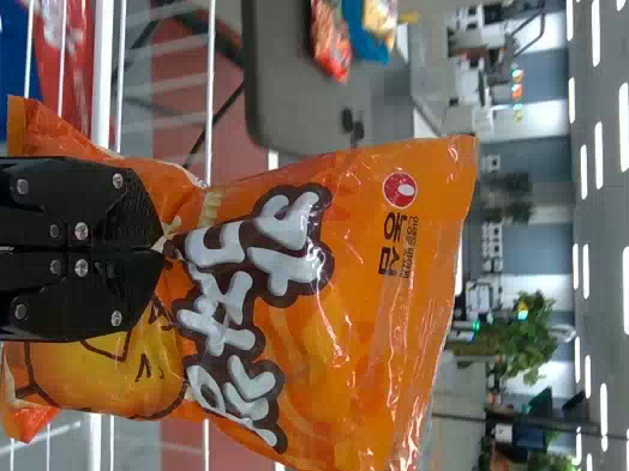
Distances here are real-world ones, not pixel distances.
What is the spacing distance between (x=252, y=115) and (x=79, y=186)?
813mm

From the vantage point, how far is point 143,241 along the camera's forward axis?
162 millimetres

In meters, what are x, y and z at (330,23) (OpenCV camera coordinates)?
(0.039, -0.509, 1.138)

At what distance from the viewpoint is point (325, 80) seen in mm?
1195

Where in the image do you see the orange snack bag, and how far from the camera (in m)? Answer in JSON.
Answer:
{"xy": [293, 273], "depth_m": 0.155}

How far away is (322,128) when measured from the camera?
1.19 meters

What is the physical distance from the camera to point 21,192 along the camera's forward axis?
0.12 metres

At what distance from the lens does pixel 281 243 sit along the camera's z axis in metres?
0.15

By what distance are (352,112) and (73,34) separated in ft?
3.55

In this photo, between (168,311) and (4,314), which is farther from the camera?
(168,311)

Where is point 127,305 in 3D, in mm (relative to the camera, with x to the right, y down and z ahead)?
(-60, 22, 152)

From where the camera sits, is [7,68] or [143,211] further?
[7,68]

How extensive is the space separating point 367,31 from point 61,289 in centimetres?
130.1

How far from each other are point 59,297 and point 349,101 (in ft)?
4.24

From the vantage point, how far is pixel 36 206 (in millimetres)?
122

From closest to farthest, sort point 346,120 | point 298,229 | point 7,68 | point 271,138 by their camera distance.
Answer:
1. point 298,229
2. point 7,68
3. point 271,138
4. point 346,120

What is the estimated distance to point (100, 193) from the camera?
0.14 metres

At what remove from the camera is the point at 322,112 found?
3.881ft
